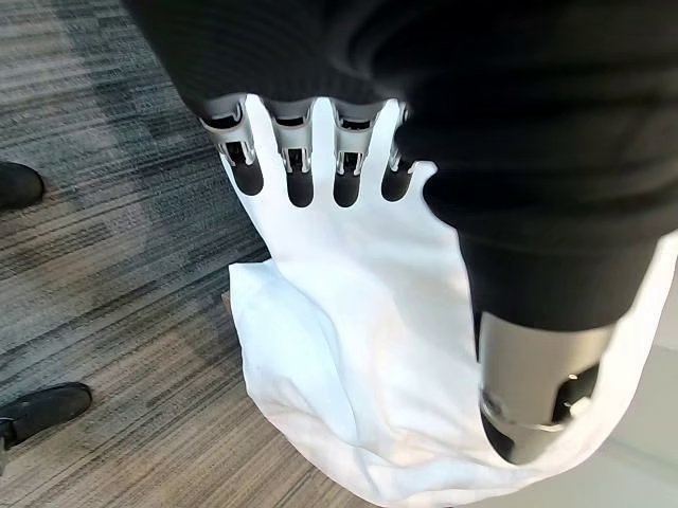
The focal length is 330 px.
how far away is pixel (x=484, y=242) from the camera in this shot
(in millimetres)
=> From the lens, pixel (x=484, y=242) is about 77 mm away.
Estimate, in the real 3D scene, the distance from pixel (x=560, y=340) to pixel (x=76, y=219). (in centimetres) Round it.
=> A string stretched from pixel (x=560, y=340) to pixel (x=76, y=219) would measure 65 cm.
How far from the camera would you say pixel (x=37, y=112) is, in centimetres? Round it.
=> Measured from the camera, pixel (x=37, y=112) is 47 cm away.
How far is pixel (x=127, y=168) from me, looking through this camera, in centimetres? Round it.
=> Seen from the camera, pixel (x=127, y=168) lies at a depth of 55 cm.
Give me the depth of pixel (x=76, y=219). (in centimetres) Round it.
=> From the viewpoint of this photo, pixel (x=76, y=219) is 52 cm away.
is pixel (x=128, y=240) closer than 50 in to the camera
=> yes
